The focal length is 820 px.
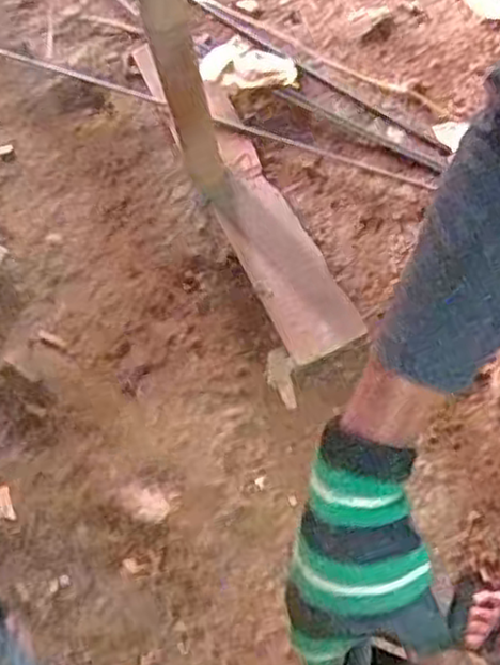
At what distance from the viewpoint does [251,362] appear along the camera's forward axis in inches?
53.62

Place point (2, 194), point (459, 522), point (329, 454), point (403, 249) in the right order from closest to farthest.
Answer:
point (329, 454), point (459, 522), point (403, 249), point (2, 194)

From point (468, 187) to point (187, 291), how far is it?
1.02 m

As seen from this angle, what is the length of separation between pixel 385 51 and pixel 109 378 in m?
0.81

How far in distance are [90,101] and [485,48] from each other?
780 millimetres

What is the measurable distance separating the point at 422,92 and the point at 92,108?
0.64 metres

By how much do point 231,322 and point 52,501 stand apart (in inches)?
15.78

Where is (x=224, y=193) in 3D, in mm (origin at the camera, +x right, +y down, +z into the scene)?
(-44, -252, 1472)

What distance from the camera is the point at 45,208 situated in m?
1.51

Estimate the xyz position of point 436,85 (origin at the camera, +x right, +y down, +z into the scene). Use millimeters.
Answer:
(354, -469, 1518)

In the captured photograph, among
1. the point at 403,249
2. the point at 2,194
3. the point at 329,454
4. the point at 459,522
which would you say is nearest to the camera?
the point at 329,454

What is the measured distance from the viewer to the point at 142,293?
142.9 centimetres

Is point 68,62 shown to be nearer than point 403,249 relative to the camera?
No

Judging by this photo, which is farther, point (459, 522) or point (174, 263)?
point (174, 263)

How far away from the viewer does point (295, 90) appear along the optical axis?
1.53m

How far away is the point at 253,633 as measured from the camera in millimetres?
1212

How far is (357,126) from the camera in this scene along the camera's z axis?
149.7cm

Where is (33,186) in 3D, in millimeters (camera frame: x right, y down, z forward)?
(-405, -277, 1551)

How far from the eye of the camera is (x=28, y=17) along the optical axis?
1690 millimetres

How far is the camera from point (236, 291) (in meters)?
1.41

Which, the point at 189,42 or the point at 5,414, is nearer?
the point at 5,414

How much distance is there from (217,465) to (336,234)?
0.45 m

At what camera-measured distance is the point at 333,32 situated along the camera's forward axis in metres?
1.58
